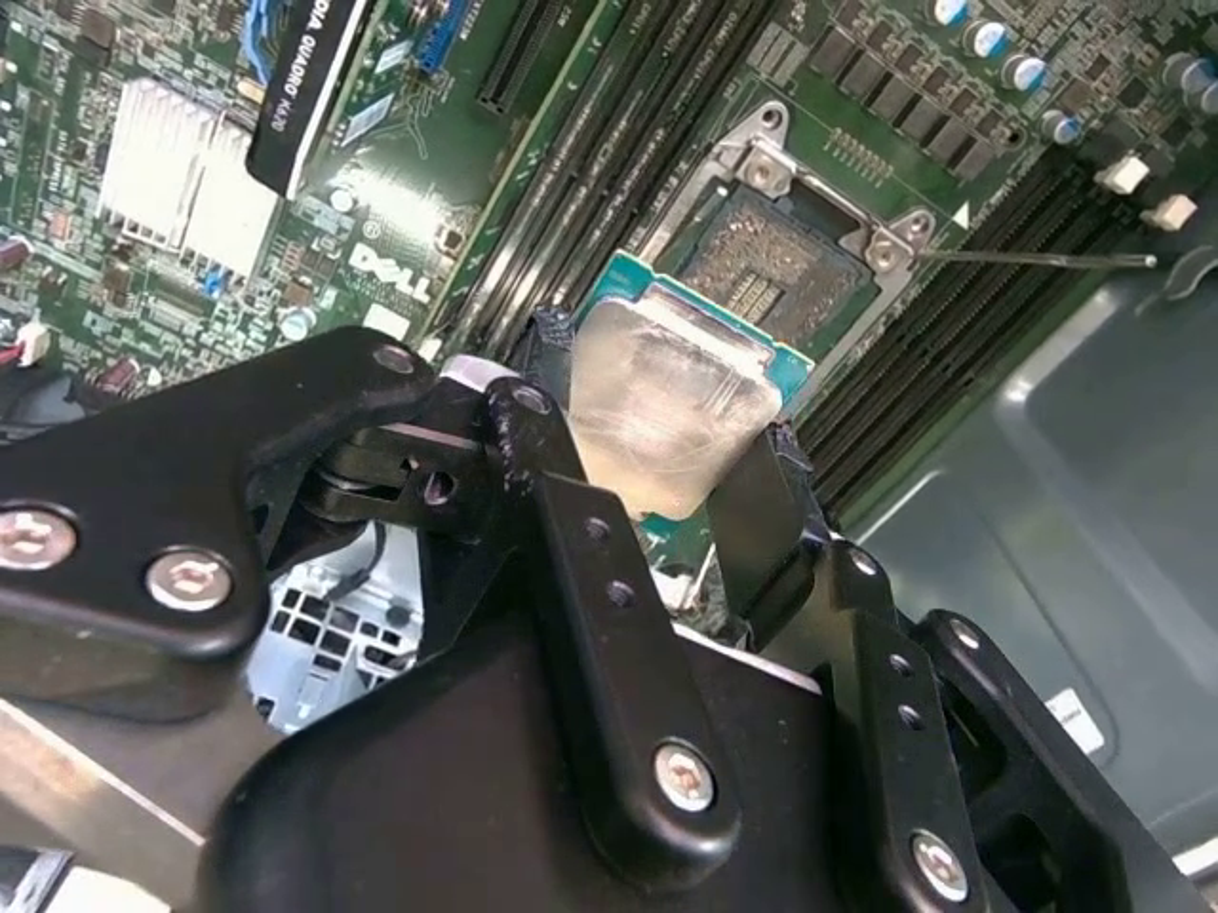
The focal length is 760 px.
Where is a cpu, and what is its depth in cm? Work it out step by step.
Position in the image: (668, 396)
Edges: (569, 349), (741, 451)
Size in pixels = sqrt((741 - 569)**2 + (451 - 349)**2) = 200 px
Real size ~ 4.0 cm
Distance = focal length * real size / size in pixels = 760 * 4.0 / 200 = 15.2 cm
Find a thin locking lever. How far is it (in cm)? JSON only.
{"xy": [1038, 257], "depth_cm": 22.6}
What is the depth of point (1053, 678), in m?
0.195
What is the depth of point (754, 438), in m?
0.150
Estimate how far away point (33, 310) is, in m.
0.241
